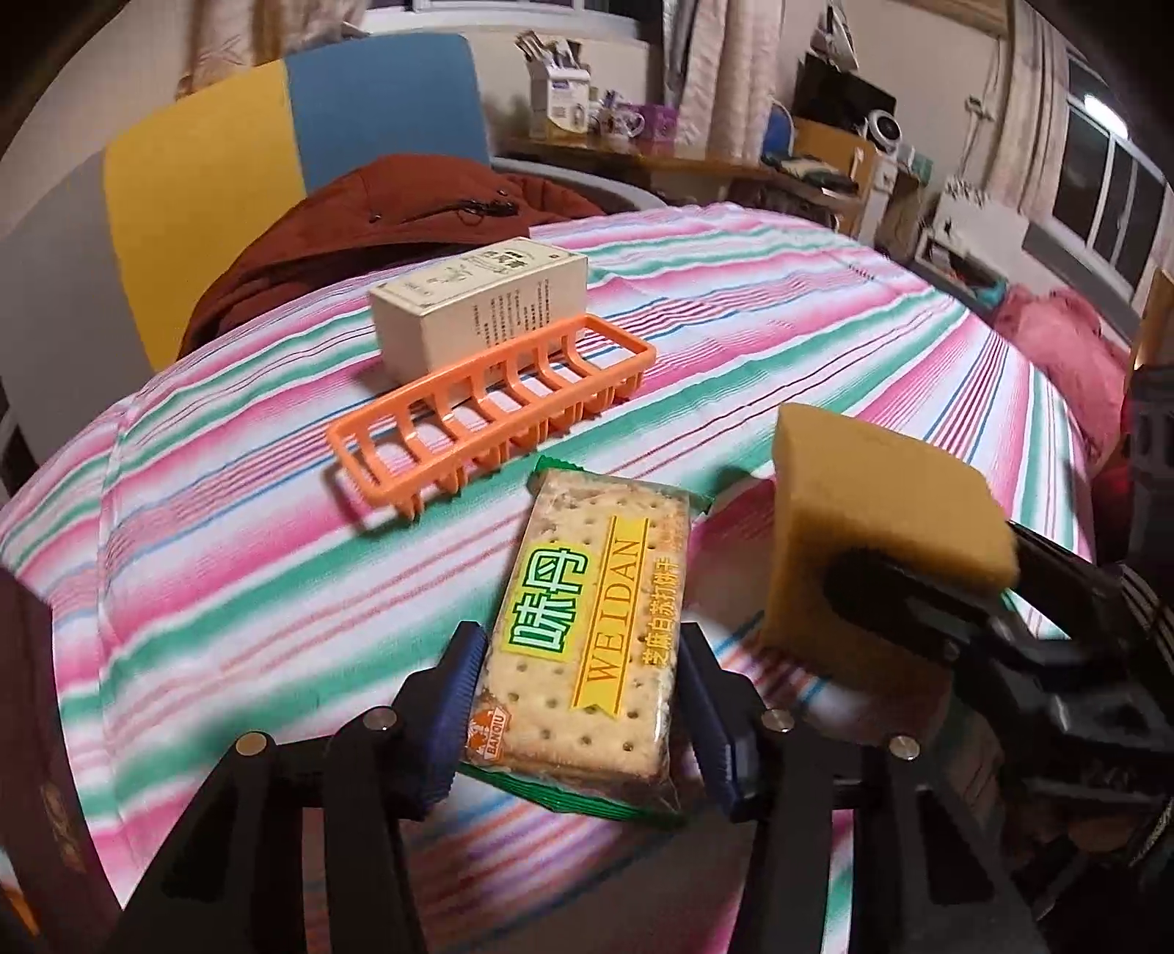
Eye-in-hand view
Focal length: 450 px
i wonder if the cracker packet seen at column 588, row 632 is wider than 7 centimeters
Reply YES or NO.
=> NO.
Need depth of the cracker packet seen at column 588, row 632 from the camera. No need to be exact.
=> 11 centimeters.
